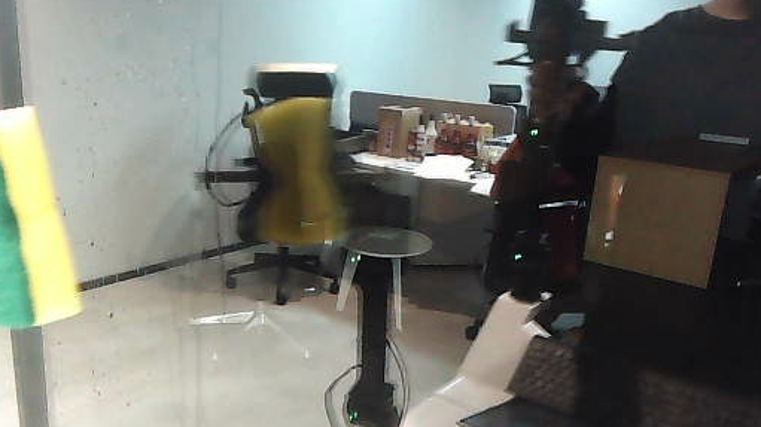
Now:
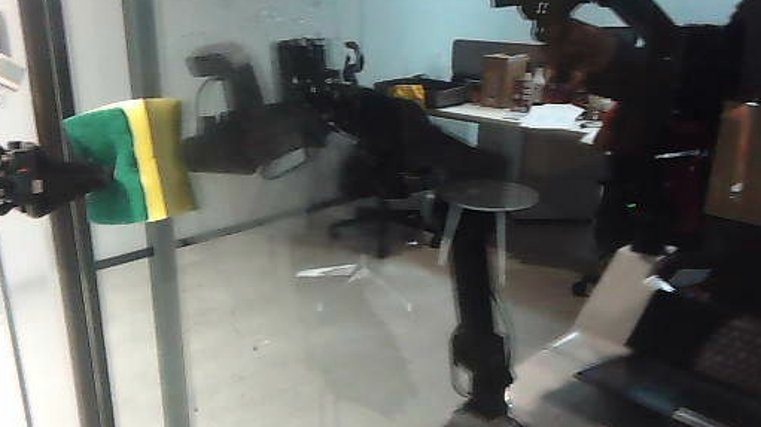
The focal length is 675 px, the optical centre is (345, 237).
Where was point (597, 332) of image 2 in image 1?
[480, 378]
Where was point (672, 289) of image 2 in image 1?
[548, 335]
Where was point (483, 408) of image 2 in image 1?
out of view
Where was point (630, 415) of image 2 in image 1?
out of view
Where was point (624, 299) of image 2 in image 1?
[505, 345]
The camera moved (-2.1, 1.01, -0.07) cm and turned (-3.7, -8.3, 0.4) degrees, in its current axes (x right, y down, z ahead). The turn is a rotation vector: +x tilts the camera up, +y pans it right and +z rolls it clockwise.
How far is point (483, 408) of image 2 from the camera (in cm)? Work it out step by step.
Same point in image 1: out of view, so can't triangulate
Depth by eye ≈ 112.1 cm
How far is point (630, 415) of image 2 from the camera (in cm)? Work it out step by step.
Same point in image 1: out of view, so can't triangulate
Depth by eye ≈ 112.4 cm
